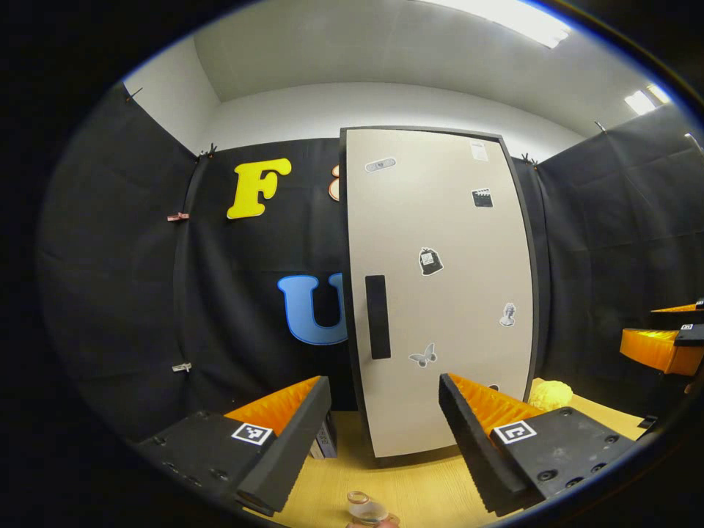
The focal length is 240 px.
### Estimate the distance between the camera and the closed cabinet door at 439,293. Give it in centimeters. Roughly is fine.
38 centimeters.

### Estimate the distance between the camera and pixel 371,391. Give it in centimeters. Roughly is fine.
37 centimeters.

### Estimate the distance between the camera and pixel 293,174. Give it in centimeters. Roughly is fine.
96 centimeters.

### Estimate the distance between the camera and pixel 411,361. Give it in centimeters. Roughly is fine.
37 centimeters.

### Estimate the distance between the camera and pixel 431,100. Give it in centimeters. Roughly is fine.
110 centimeters.

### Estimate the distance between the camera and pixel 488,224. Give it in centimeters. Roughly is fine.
39 centimeters.

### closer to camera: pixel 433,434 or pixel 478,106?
Pixel 433,434.

